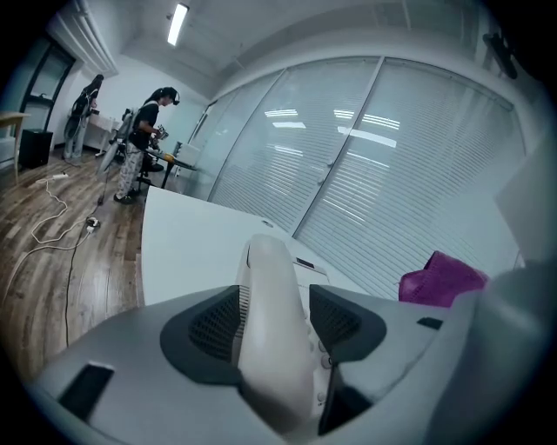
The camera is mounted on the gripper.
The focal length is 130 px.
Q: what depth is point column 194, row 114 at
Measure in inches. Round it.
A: It's roughly 105 in from the lens.
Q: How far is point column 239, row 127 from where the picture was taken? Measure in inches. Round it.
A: About 50 in.
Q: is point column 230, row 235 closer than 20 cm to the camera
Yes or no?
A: no
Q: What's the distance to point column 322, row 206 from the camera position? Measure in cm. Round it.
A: I'd say 65 cm.
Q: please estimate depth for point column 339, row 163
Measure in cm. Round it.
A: Point column 339, row 163 sits about 62 cm away.
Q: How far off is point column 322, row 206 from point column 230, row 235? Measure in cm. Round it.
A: About 48 cm, straight-line.
